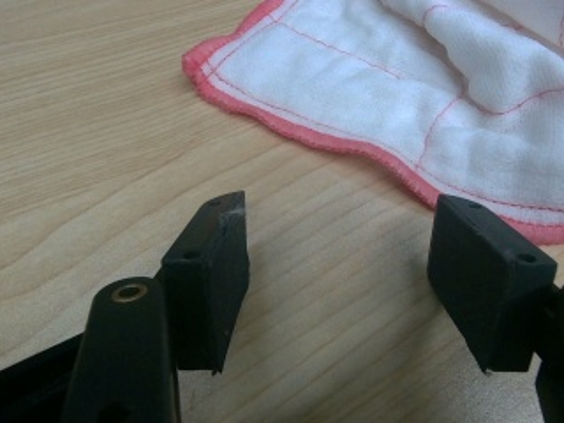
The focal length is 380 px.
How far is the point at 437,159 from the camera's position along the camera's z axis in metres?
0.119

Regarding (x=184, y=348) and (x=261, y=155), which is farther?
(x=261, y=155)

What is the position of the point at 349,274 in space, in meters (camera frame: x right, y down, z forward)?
(0.019, 0.018, 0.107)

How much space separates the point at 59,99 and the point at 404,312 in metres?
0.140

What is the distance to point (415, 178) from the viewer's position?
0.380 feet

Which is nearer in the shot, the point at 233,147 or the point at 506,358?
the point at 506,358

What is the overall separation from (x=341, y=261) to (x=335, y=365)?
0.092ft

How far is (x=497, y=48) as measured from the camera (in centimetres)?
11.5

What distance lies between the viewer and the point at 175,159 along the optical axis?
0.424ft

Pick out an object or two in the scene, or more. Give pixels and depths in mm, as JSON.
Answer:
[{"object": "cloth", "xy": [460, 106], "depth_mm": 126}]

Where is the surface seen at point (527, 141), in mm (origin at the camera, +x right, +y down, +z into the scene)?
(74, -21, 111)

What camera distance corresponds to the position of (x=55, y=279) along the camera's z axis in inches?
4.35

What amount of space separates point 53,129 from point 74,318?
0.230 feet

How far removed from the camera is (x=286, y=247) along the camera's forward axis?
0.366 ft

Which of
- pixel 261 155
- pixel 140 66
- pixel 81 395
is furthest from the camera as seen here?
pixel 140 66

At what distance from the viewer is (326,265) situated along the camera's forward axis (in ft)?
0.355

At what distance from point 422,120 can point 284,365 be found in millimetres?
89

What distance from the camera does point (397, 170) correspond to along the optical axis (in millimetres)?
116
